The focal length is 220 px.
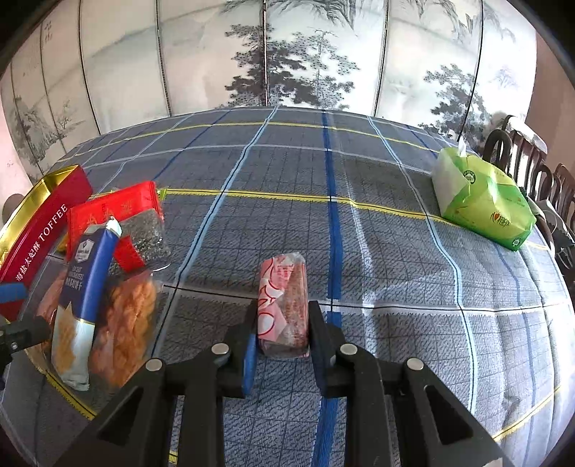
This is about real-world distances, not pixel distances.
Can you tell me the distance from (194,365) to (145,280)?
7.9 cm

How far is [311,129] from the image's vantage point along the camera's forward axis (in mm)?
326

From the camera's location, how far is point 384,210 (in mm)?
192

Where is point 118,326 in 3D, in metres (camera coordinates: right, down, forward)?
(-0.093, 0.044, 0.094)

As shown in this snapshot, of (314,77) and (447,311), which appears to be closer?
(447,311)

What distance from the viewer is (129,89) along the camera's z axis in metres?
0.678

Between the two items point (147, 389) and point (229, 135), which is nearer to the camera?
point (147, 389)

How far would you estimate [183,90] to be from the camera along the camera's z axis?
0.748 meters

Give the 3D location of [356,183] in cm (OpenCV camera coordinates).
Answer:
(7.7, -6.9, 21.9)

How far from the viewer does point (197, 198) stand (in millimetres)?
202

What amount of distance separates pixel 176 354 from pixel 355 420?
106mm

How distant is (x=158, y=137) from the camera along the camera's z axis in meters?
0.341

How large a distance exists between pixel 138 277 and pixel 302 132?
12.06 inches

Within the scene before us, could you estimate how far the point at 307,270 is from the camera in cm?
14.6

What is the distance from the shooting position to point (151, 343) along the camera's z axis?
0.364 feet

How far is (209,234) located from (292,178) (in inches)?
4.18

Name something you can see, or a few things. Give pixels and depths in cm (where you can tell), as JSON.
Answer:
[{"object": "painted folding screen", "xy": [287, 54]}, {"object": "green tissue pack", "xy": [482, 198]}, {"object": "small pink-and-red snack packet", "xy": [283, 305], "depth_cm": 9.9}, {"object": "checked tablecloth", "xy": [359, 234], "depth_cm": 16.9}]
